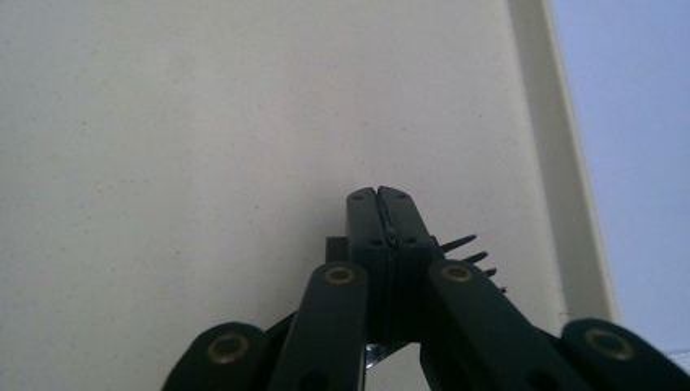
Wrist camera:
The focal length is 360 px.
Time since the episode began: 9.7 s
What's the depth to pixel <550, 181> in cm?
12.8

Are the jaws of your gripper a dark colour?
Yes, the gripper's jaws are black.

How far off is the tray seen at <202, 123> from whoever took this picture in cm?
11.7

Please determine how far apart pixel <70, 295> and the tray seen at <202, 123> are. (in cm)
6.3

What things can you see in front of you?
A black gripper, dark fork-like prongs, a pale tray-like surface with a raised edge, and a bluish area beyond it.

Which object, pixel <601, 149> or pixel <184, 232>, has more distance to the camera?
pixel <601, 149>

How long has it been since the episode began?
It has been 9.7 seconds since the episode began.

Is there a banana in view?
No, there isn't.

